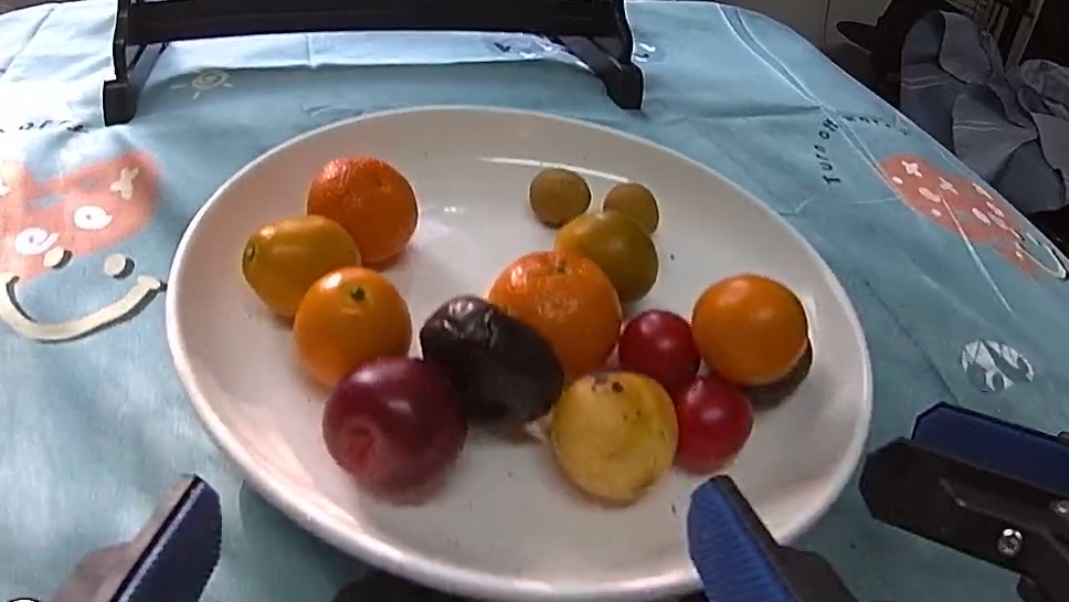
Turn the photo upside down with a half-turn. Is the black-framed round painted screen at 385,6 then to the left or right of the yellow fruit at 613,435? right
Suppose a radar at the camera lens pinged once. Would the echo off the red plum at 394,421 arrive before the echo off the black-framed round painted screen at 385,6? yes
Is the list [the red plum at 394,421, the yellow fruit at 613,435] already sorted by image x from largest to smallest, with x growing rightward? no
If a torch held at the camera lights two identical objects, which ends up lit more weakly, the black-framed round painted screen at 385,6 or the yellow fruit at 613,435? the black-framed round painted screen
